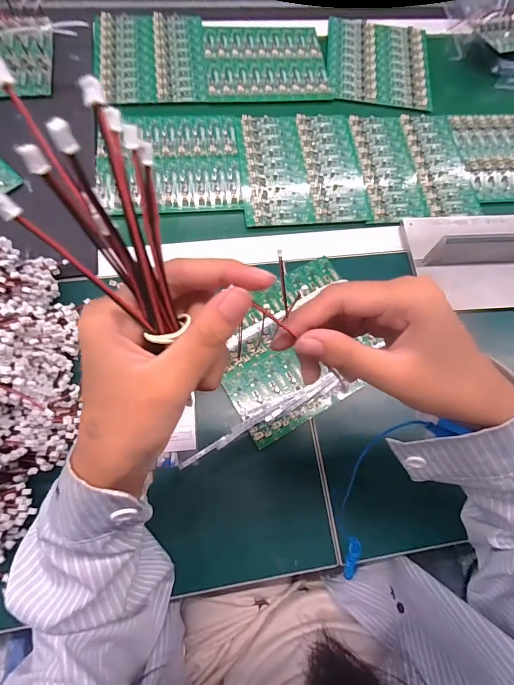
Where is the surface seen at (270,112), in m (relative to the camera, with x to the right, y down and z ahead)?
(0.020, -0.349, 0.543)

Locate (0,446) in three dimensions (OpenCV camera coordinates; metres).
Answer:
(-0.232, 0.094, 0.324)

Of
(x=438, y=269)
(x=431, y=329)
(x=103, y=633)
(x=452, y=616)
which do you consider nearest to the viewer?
(x=431, y=329)

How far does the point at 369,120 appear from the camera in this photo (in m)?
0.550

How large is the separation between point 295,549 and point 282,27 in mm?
784

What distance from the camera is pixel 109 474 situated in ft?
0.541

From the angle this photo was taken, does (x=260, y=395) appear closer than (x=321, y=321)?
No

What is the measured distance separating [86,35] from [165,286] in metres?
0.657

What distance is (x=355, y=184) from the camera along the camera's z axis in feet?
1.669

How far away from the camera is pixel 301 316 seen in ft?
0.599

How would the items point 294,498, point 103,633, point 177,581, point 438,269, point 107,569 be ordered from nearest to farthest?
point 107,569, point 103,633, point 177,581, point 294,498, point 438,269

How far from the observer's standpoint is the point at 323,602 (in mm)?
434

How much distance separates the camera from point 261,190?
0.496 metres

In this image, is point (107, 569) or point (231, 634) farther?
point (231, 634)

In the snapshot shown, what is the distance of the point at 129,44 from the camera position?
56.8 centimetres

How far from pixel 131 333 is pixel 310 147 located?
480 millimetres

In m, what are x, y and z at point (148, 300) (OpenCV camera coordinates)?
(-0.046, -0.018, 0.151)

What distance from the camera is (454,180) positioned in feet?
1.708

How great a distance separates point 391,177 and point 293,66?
9.91 inches

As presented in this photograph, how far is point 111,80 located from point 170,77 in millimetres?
87

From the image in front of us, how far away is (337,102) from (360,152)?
109mm

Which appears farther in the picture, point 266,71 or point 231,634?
point 266,71

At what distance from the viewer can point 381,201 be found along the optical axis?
0.503 meters
